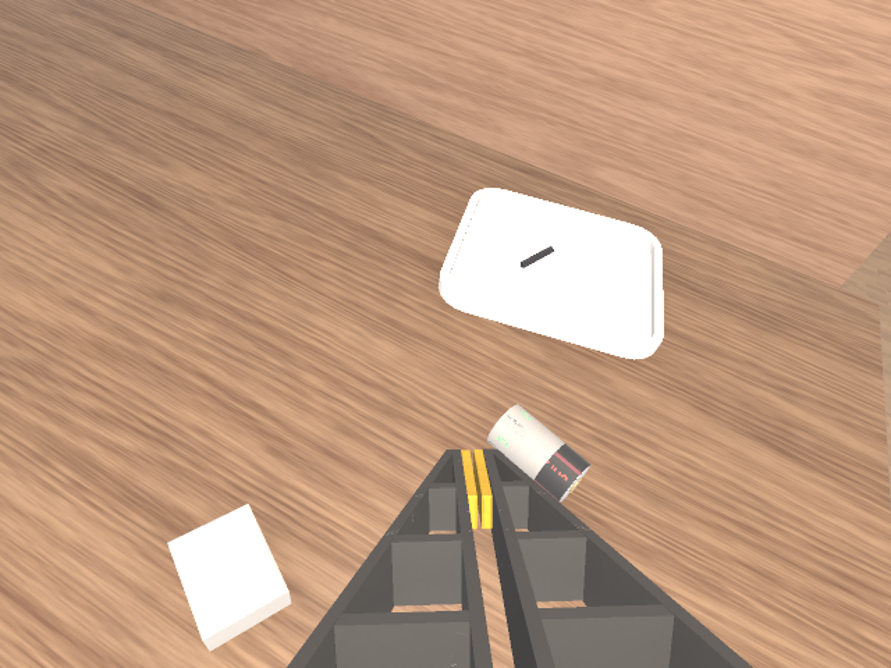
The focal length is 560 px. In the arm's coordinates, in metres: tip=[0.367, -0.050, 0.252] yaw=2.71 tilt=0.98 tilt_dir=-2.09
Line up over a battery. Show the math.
Battery: pixel (538, 452)
Where the gripper would land if lowered straight down: (402, 657)
Gap right in the image ≈ 0.080 m
Gap up in the image ≈ 0.108 m
Image right, in the arm's axes = (cos(yaw), sin(yaw)) = (cos(2.71), sin(2.71)) = (-0.908, 0.418)
Image up, in the arm's axes = (-sin(yaw), cos(yaw)) = (-0.418, -0.908)
Move = gap right * image right + gap up * image up = 0.080 * (-0.908, 0.418) + 0.108 * (-0.418, -0.908) = (-0.118, -0.065) m
Goal = tip + move = (0.367, -0.050) + (-0.118, -0.065) = (0.249, -0.115) m
Distance to move = sqrt((-0.118)^2 + (-0.065)^2) = 0.135 m
Lined up already (within 0.02 m)? 0.135 >= 0.02, so no
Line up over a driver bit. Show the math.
Driver bit: pixel (536, 256)
Where the gripper would land if lowered straight down: (402, 657)
Gap right in the image ≈ 0.117 m
Gap up in the image ≈ 0.328 m
Image right, in the arm's axes = (cos(yaw), sin(yaw)) = (cos(2.71), sin(2.71)) = (-0.908, 0.418)
Image up, in the arm's axes = (-sin(yaw), cos(yaw)) = (-0.418, -0.908)
Move = gap right * image right + gap up * image up = 0.117 * (-0.908, 0.418) + 0.328 * (-0.418, -0.908) = (-0.243, -0.249) m
Goal = tip + move = (0.367, -0.050) + (-0.243, -0.249) = (0.124, -0.299) m
Distance to move = sqrt((-0.243)^2 + (-0.249)^2) = 0.348 m
Lined up already (within 0.02 m)? 0.348 >= 0.02, so no
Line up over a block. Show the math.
Block: pixel (229, 576)
Where the gripper would land if lowered straight down: (402, 657)
Gap right in the image ≈ -0.092 m
Gap up in the image ≈ 0.032 m
Image right, in the arm's axes = (cos(yaw), sin(yaw)) = (cos(2.71), sin(2.71)) = (-0.908, 0.418)
Image up, in the arm's axes = (-sin(yaw), cos(yaw)) = (-0.418, -0.908)
Move = gap right * image right + gap up * image up = -0.092 * (-0.908, 0.418) + 0.032 * (-0.418, -0.908) = (0.070, -0.068) m
Goal = tip + move = (0.367, -0.050) + (0.070, -0.068) = (0.437, -0.118) m
Distance to move = sqrt(0.070^2 + (-0.068)^2) = 0.098 m
Lined up already (within 0.02 m)? 0.098 >= 0.02, so no
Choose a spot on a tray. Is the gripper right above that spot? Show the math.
Tray: pixel (563, 287)
Where the gripper would land if lowered straight down: (402, 657)
Gap right in the image ≈ 0.138 m
Gap up in the image ≈ 0.296 m
Image right, in the arm's axes = (cos(yaw), sin(yaw)) = (cos(2.71), sin(2.71)) = (-0.908, 0.418)
Image up, in the arm's axes = (-sin(yaw), cos(yaw)) = (-0.418, -0.908)
Move = gap right * image right + gap up * image up = 0.138 * (-0.908, 0.418) + 0.296 * (-0.418, -0.908) = (-0.249, -0.211) m
Goal = tip + move = (0.367, -0.050) + (-0.249, -0.211) = (0.118, -0.261) m
Distance to move = sqrt((-0.249)^2 + (-0.211)^2) = 0.326 m
Lined up (within 0.02 m)? 0.326 >= 0.02, so no
